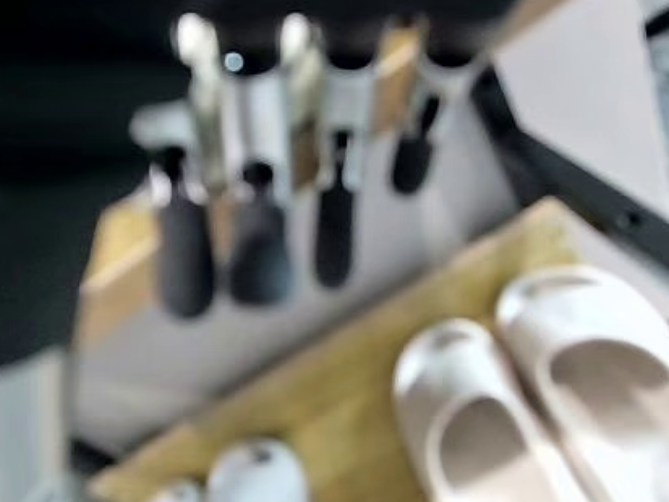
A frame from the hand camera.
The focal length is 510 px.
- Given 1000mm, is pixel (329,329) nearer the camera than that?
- Yes.
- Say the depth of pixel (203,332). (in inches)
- About 19.8in.
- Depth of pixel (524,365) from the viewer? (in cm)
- About 36.9cm.
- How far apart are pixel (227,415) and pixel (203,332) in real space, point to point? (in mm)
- About 88mm.
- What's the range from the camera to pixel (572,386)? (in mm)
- About 354mm.
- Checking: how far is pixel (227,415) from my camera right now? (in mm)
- About 510mm.
